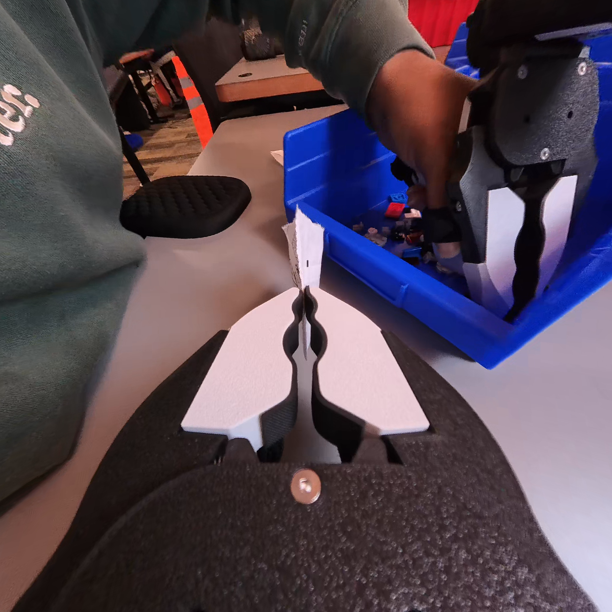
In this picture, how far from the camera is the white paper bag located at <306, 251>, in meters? 0.137 m
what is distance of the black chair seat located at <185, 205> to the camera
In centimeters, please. 32.3 cm
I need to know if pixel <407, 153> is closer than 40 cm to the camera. Yes
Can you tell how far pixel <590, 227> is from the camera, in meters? 0.244 m
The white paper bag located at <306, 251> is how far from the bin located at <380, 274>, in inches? 2.7 in
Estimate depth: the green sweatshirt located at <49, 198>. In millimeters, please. 171 mm
